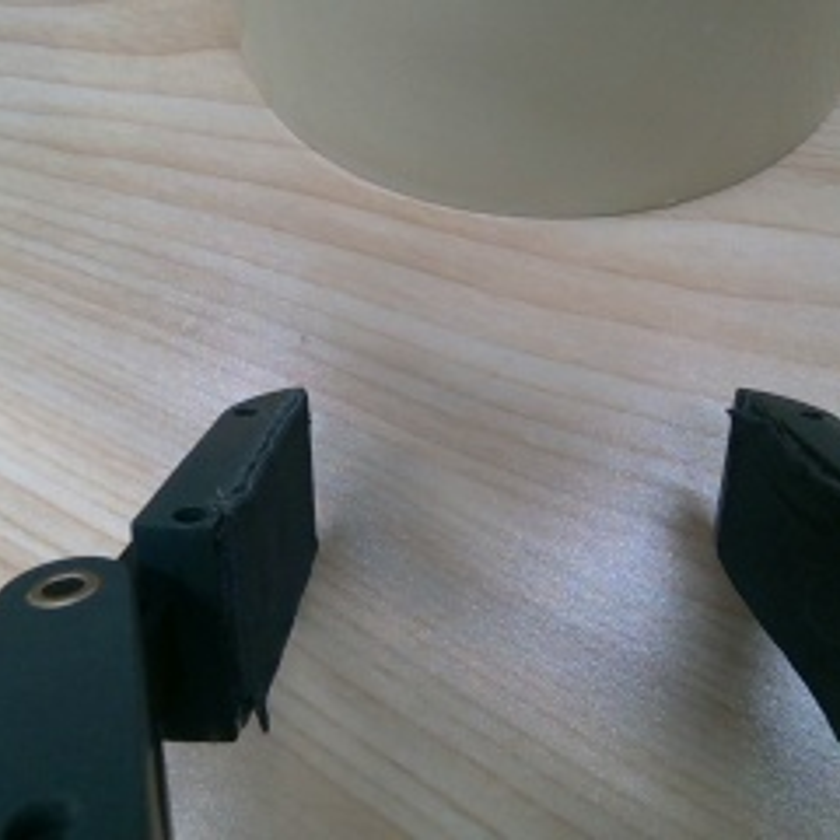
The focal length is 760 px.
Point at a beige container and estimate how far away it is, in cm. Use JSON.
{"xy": [509, 106], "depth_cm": 12.3}
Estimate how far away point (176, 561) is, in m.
0.065
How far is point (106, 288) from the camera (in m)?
0.132
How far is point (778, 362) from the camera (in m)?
0.121
